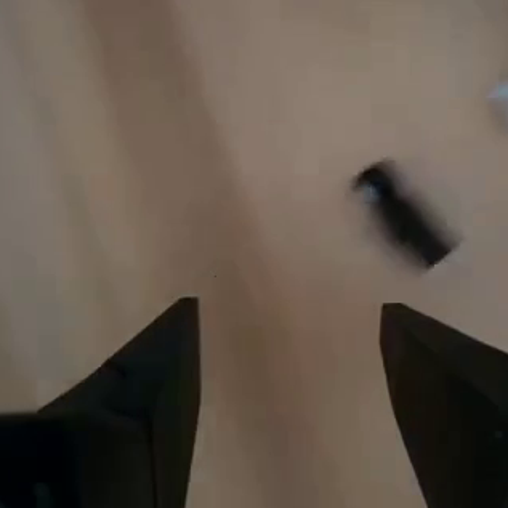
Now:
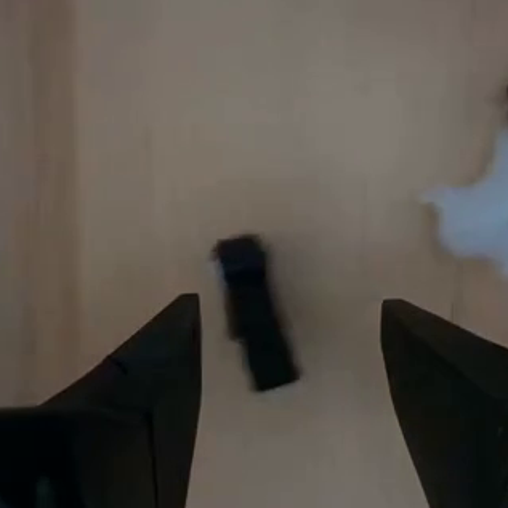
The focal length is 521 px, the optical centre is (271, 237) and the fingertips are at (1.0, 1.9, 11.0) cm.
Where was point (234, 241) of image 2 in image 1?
[368, 170]
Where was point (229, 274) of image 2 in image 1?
[380, 190]
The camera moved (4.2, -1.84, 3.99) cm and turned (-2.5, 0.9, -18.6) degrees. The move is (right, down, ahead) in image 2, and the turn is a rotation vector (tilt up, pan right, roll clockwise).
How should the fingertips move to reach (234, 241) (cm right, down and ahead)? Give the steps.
In image 1: (368, 170)
Lens distortion: small
Corrected for the turn = (368, 170) rotated by (2.5, -0.9, 18.6) degrees = (380, 181)
Parallax in x = 380 - 234 = 146 px
Pixels from centre = 380 - 271 = 109 px
Depth = (focal length × move right - pixels from centre × move ahead) / parallax = (521 × 4.2 - 109 × 3.99) / 146 = (2188.2 - 434.91) / 146 = 1753.29 / 146 = 12.0 cm
Right of the camera = (x - centre x) × depth / focal length = (234 - 271) × 12.0 / 521 = -0.9 cm
Down from the camera = (y - centre y) × depth / focal length = (241 - 237) × 12.0 / 521 = 0.1 cm
From the fingertips = (right, down, depth) - fingertips = (-0.9, 0.1, 12.0) - (1.0, 1.9, 11.0) = (-1.9, -1.8, 1.0) cm
Between the fingers? no
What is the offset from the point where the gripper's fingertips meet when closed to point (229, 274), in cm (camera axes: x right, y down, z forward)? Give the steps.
In image 1: (380, 190)
Lens distortion: small
Corrected for the turn = (380, 190) rotated by (2.5, -0.9, 18.6) degrees = (385, 204)
Parallax in x = 385 - 229 = 156 px
Pixels from centre = 385 - 271 = 114 px
Depth = (focal length × move right - pixels from centre × move ahead) / parallax = (521 × 4.2 - 114 × 3.99) / 156 = (2188.2 - 454.86) / 156 = 1733.34 / 156 = 11.1 cm
Right of the camera = (x - centre x) × depth / focal length = (229 - 271) × 11.1 / 521 = -0.9 cm
Down from the camera = (y - centre y) × depth / focal length = (274 - 237) × 11.1 / 521 = 0.8 cm
From the fingertips = (right, down, depth) - fingertips = (-0.9, 0.8, 11.1) - (1.0, 1.9, 11.0) = (-1.9, -1.1, 0.1) cm
Between the fingers? maybe
